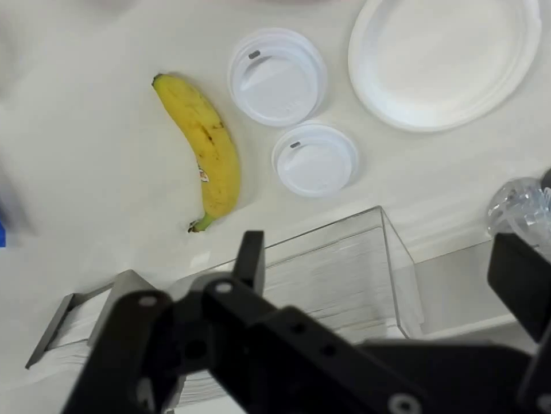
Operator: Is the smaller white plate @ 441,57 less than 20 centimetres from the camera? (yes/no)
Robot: No
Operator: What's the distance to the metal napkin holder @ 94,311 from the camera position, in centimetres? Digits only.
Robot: 55.6
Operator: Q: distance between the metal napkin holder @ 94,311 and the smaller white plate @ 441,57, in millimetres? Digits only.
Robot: 499
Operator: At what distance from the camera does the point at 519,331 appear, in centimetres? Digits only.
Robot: 39.7
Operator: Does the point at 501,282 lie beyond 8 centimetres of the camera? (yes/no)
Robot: Yes
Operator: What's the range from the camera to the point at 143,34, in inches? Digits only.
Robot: 14.2
